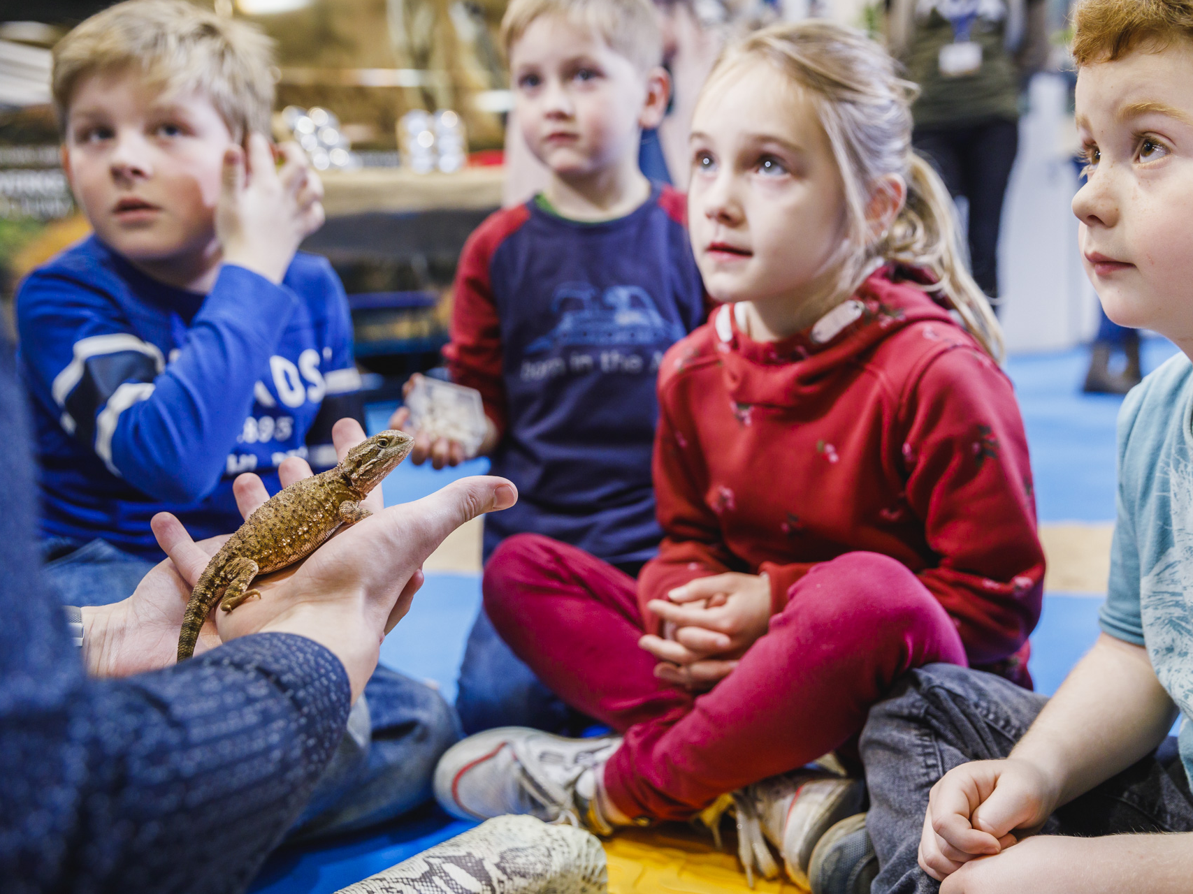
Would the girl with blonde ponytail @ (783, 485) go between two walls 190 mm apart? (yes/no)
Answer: No.
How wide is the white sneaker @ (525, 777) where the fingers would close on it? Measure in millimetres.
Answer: About 77 mm.
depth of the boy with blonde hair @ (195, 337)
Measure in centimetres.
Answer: About 111.9 cm.
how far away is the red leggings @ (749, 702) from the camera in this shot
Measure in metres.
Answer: About 0.987 m.
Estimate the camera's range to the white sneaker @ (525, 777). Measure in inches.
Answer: About 43.2 in.
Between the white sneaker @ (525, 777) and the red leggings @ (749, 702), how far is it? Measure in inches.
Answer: About 9.3 in.
